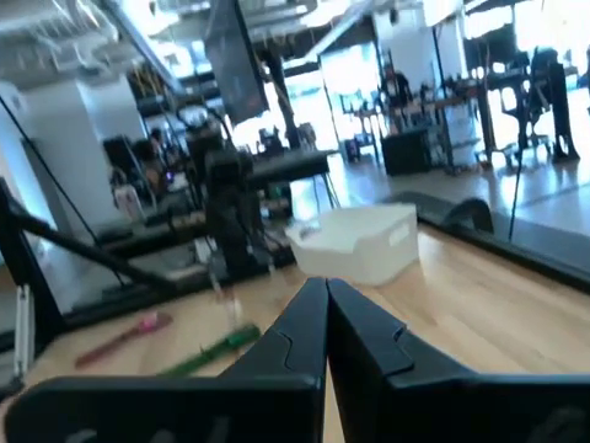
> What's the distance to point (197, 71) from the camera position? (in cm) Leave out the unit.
482.4
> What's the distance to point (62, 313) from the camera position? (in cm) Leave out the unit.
75.8
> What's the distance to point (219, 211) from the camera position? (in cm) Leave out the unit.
59.6
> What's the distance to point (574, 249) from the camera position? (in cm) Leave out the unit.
227.3
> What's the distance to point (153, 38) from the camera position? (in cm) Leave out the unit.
465.3
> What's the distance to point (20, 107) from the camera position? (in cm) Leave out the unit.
453.3
